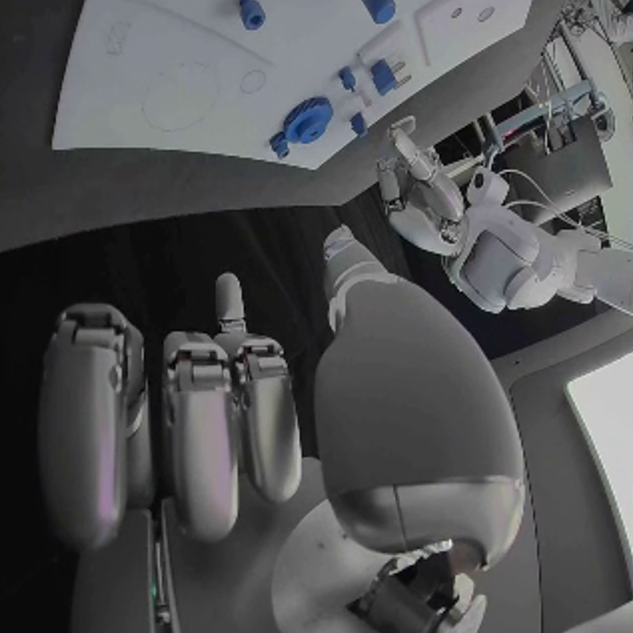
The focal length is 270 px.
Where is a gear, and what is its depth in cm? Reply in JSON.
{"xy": [304, 122], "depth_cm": 27.2}
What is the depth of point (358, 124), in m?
0.328
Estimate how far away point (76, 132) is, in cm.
13.7
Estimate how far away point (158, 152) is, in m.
0.221
